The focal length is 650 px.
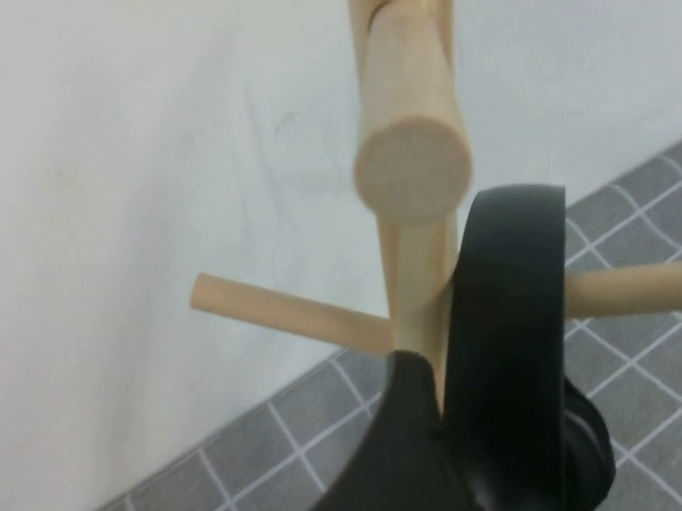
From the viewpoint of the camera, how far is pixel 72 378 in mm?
324

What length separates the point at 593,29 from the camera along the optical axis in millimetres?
392

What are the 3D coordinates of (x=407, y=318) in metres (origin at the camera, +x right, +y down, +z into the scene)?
(0.017, 0.015, 0.166)

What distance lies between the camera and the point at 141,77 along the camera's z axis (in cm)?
26.7

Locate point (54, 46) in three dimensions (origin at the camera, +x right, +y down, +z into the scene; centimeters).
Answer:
(-10.8, -8.1, 24.6)

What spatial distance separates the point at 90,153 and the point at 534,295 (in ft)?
0.656

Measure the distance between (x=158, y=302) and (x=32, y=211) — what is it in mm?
77

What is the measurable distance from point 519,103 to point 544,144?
0.139 ft

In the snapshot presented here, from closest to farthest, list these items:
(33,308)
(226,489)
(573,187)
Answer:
(33,308) → (226,489) → (573,187)

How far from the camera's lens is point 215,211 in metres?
0.316

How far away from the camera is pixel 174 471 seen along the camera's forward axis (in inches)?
14.90

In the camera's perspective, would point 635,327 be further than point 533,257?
Yes

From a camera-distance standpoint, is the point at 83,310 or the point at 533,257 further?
the point at 83,310

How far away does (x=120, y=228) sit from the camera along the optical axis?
29.5 centimetres

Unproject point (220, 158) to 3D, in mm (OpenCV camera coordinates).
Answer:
(-57, -48, 302)

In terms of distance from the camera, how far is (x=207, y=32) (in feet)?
0.889

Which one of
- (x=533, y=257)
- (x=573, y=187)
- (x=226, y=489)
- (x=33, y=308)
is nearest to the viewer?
(x=533, y=257)

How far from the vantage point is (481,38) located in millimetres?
350

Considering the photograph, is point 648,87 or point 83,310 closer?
point 83,310

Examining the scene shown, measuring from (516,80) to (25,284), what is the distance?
0.927ft

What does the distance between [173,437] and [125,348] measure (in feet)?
0.245

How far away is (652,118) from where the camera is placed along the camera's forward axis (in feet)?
1.514

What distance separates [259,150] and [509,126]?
0.168 metres
